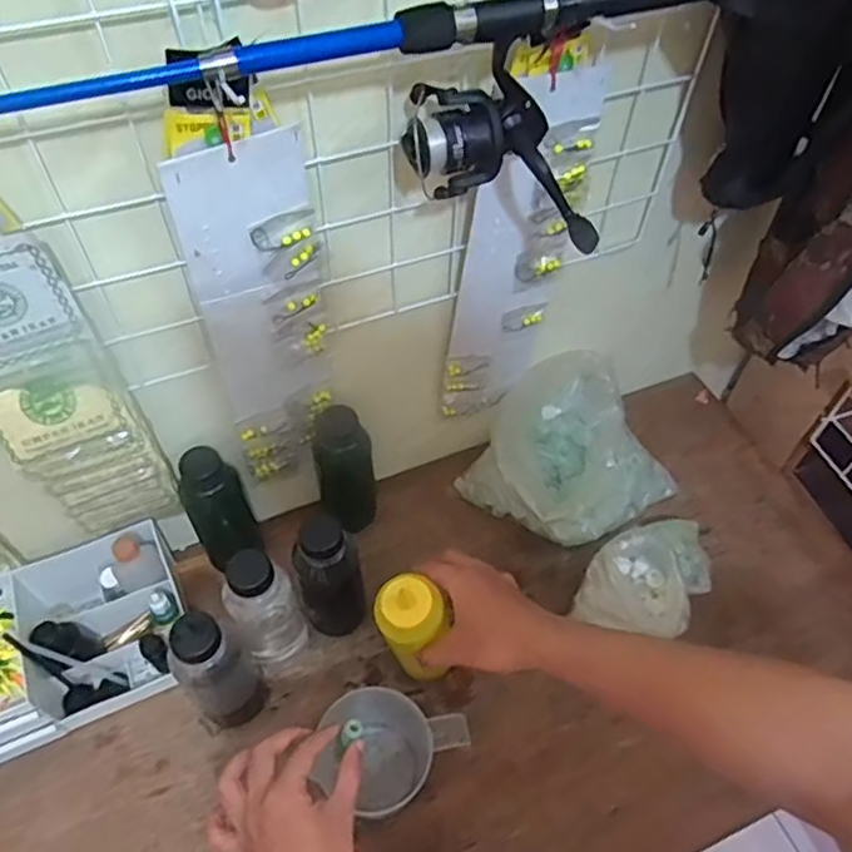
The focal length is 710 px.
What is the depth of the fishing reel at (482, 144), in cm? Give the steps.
Edge pixels: (494, 44), (591, 254)
True span: about 15.7 cm
Span in pixels = sqrt((591 - 494)^2 + (254 - 44)^2) = 231 px
Distance from the camera = focal length * true span / span in pixels = 710 * 15.7 / 231 = 48.3 cm
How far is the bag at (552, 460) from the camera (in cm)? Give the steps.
Edge pixels: (455, 488), (621, 399)
True span: about 21.8 cm
Span in pixels = sqrt((621 - 455)^2 + (488 - 399)^2) = 188 px
Distance from the camera = focal length * true span / span in pixels = 710 * 21.8 / 188 = 82.3 cm
